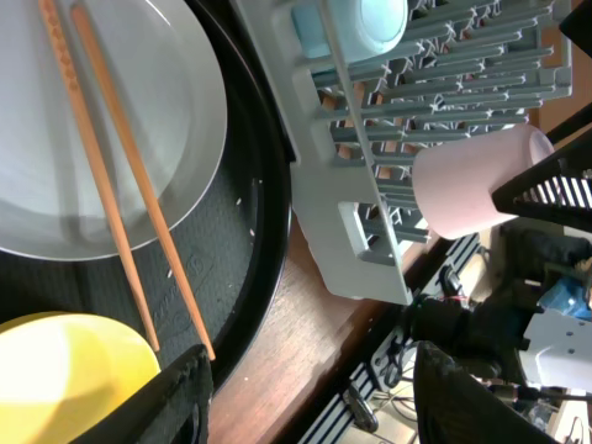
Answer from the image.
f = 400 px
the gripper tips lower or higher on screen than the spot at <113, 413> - Higher.
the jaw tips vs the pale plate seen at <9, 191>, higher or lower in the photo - Lower.
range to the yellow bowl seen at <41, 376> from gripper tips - 23.9 cm.
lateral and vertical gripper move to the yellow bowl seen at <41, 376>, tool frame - Left: 17.2 cm, down: 12.5 cm.
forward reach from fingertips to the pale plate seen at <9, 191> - 13.9 cm.
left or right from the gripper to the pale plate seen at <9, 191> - Left.
